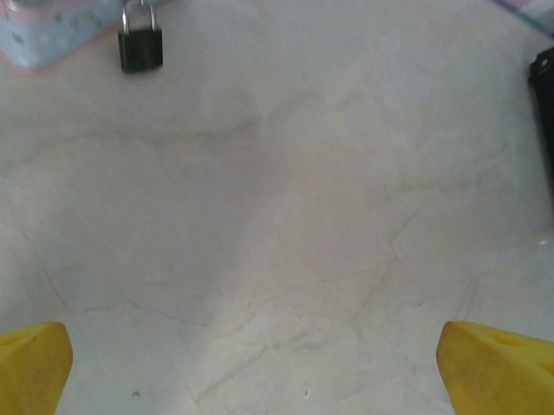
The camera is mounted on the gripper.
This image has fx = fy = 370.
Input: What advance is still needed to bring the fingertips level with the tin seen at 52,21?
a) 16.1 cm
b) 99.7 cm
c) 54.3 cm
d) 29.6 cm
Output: a) 16.1 cm
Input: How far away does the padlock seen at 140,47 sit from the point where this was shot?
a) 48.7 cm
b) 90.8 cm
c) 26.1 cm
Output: c) 26.1 cm
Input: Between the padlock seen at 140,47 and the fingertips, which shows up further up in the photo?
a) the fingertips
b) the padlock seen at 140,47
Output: b) the padlock seen at 140,47
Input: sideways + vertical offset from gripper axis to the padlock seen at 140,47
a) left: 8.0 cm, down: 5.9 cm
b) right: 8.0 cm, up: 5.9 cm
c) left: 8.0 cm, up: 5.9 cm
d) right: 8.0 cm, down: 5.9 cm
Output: c) left: 8.0 cm, up: 5.9 cm
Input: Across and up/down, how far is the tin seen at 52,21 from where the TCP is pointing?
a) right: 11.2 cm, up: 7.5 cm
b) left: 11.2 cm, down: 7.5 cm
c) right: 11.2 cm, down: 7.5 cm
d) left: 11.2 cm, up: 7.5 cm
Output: d) left: 11.2 cm, up: 7.5 cm
